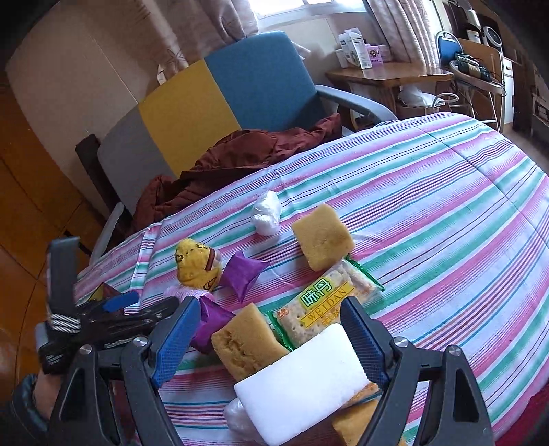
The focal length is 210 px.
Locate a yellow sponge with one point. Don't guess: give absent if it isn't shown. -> x=247, y=343
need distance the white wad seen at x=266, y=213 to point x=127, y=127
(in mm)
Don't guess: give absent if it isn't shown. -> About 969 millimeters
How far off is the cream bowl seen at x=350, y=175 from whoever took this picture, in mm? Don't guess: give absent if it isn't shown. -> absent
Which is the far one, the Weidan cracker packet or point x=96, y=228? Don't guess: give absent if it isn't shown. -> Point x=96, y=228
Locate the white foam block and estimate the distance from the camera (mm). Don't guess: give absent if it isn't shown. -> x=305, y=384, 119 millimeters
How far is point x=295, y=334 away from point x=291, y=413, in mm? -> About 85 millimeters
